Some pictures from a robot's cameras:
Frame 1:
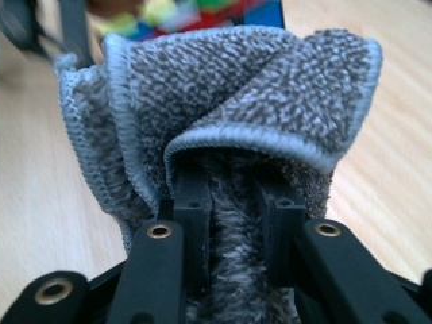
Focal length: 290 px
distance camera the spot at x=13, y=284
Roughly 15.6 centimetres.
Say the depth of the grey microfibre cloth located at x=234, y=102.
Roughly 8.4 centimetres.
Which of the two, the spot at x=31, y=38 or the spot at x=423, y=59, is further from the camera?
The spot at x=423, y=59.
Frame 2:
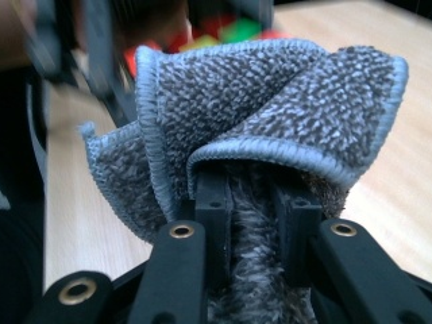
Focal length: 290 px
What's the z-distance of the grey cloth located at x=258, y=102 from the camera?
Roughly 8.7 centimetres.
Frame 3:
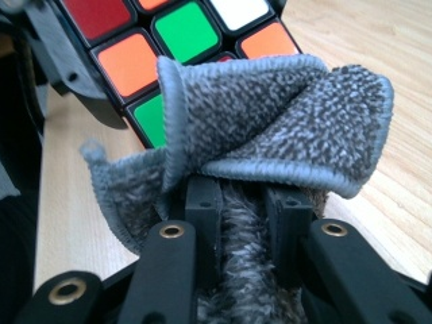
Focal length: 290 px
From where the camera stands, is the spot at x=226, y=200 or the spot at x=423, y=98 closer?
The spot at x=226, y=200.
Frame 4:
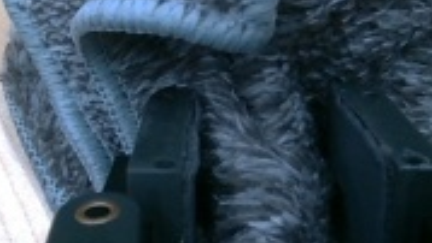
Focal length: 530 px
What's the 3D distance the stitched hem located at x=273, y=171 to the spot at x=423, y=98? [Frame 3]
Roughly 26.8 centimetres.
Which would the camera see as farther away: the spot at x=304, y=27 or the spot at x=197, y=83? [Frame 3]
The spot at x=304, y=27.
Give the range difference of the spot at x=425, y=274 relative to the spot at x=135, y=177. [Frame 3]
Roughly 7.5 centimetres.
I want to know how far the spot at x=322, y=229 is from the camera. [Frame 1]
Roughly 7.4 centimetres.
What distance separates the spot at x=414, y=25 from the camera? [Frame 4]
Roughly 8.9 centimetres.
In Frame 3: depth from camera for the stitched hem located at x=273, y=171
Roughly 8.1 centimetres.
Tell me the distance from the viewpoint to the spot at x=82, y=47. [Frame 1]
Roughly 9.9 centimetres.
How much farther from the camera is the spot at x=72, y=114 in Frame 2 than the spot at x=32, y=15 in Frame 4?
22.3 centimetres.
